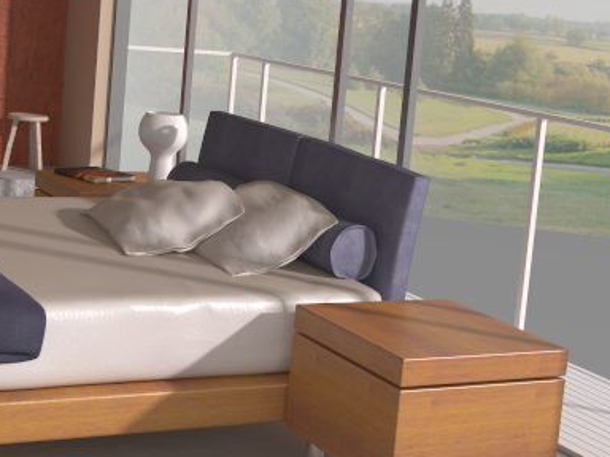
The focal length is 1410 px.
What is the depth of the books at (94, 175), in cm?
649.2
